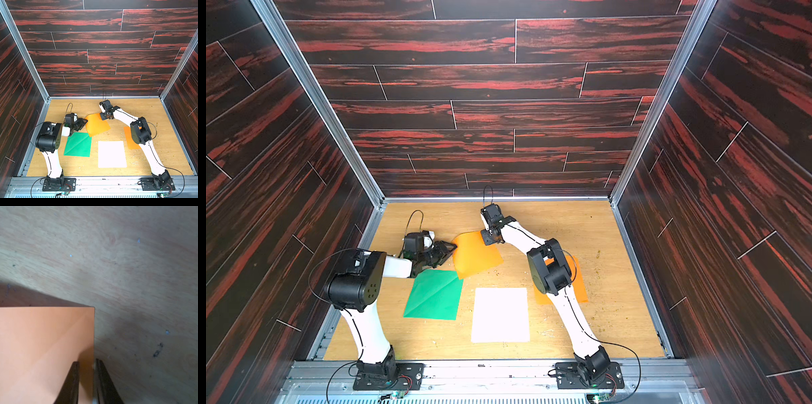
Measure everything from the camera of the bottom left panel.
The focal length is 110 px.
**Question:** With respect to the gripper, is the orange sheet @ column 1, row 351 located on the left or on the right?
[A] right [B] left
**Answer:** [B] left

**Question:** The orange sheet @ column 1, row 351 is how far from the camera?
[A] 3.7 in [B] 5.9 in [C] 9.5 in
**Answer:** [A] 3.7 in

